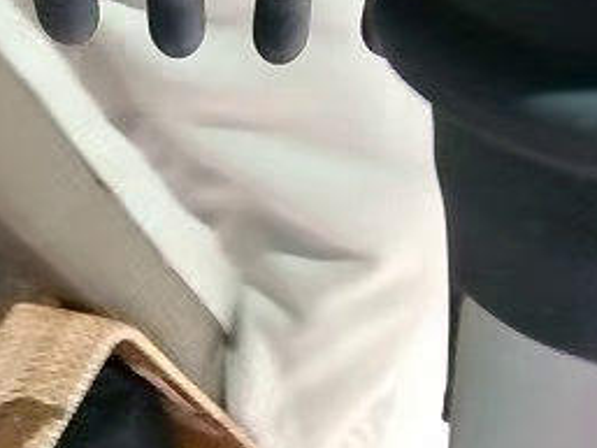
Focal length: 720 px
nearer of point x=337, y=400 and point x=26, y=133 - point x=26, y=133
nearer of point x=210, y=400 and point x=414, y=244 - point x=414, y=244
nearer of point x=475, y=265 and point x=33, y=224 - point x=475, y=265
